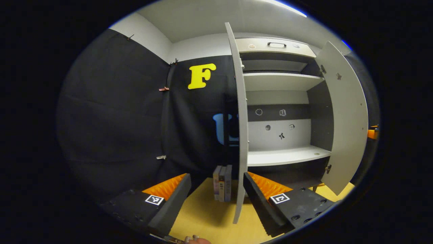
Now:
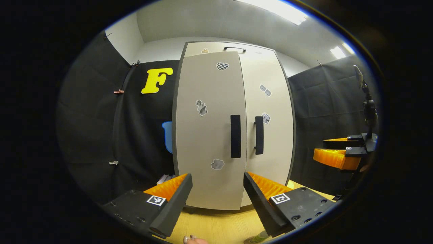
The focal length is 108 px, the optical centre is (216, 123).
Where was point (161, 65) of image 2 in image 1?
[202, 62]
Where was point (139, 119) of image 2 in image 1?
[189, 113]
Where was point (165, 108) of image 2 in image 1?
[215, 101]
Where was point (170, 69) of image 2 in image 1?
[213, 64]
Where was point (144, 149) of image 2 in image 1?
[195, 143]
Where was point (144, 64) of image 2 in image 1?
[183, 62]
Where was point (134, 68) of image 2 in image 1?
[174, 67]
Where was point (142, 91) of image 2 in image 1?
[188, 87]
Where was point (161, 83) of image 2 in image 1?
[207, 78]
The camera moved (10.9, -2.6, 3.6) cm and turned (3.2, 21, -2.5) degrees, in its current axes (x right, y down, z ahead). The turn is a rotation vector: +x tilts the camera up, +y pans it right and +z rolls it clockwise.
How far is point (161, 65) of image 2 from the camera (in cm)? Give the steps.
In image 1: (202, 62)
Lens distortion: too large to triangulate
Depth by eye ≈ 95.1 cm
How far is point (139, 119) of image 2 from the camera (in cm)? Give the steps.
In image 1: (189, 113)
Lens distortion: too large to triangulate
Depth by eye ≈ 81.4 cm
